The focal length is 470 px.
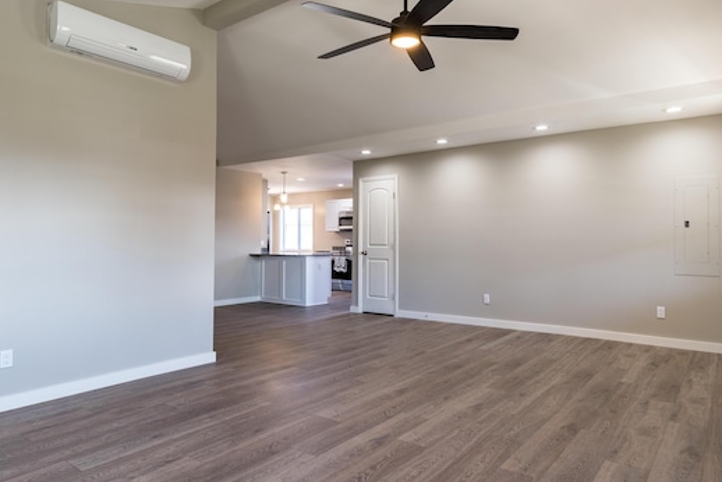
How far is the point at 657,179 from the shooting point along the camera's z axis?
5030 millimetres

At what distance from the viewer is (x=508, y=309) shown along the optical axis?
6.11 m

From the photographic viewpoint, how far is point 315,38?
4474 millimetres

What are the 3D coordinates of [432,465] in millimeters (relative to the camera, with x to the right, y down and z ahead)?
(368, 1140, 2436)

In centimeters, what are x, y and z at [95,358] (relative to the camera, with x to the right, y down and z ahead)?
(-201, 89, 371)

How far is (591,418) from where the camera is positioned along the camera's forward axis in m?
3.03

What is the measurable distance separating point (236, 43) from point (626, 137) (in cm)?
440

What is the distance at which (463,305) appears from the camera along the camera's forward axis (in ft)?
21.4

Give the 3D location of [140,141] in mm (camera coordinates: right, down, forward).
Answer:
(-1818, -827, 3935)

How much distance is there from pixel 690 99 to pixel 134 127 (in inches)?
195

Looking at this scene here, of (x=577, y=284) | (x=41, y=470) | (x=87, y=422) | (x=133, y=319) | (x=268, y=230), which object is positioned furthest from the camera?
(x=268, y=230)

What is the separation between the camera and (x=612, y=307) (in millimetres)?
5323

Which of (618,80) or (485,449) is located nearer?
(485,449)

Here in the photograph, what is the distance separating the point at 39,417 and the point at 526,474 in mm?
2982

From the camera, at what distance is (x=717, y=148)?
15.4 ft

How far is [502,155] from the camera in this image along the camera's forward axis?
6137mm

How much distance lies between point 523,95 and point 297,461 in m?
4.13

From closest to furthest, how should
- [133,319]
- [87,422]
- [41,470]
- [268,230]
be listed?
1. [41,470]
2. [87,422]
3. [133,319]
4. [268,230]

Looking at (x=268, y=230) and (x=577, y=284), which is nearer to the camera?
(x=577, y=284)

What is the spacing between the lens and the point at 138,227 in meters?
3.94

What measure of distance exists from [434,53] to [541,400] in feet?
10.5

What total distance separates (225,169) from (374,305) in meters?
3.70

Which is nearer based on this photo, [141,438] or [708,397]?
[141,438]
